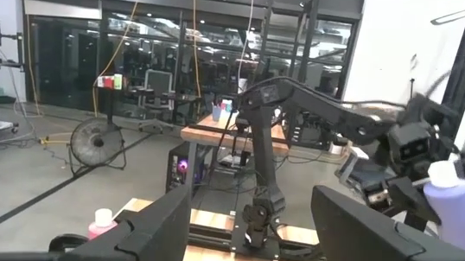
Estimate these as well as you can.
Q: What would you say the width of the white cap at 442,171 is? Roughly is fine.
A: Around 4 cm, I'd say.
